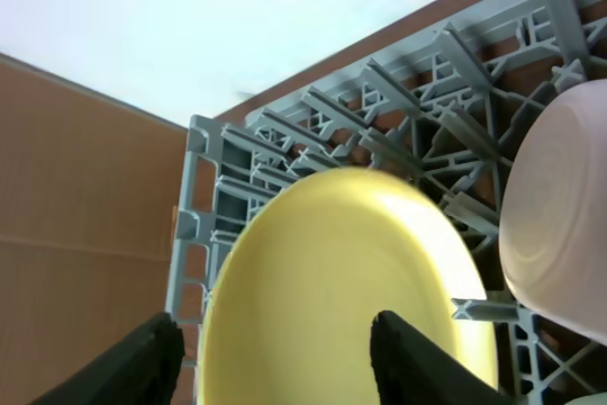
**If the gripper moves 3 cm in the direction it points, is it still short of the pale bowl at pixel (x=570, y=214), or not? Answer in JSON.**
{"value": true}

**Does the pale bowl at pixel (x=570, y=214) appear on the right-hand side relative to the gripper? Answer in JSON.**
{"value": true}

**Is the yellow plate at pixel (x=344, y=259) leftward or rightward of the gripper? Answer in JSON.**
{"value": "right"}

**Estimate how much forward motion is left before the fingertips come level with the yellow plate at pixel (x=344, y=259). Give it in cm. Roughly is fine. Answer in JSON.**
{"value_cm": 9}

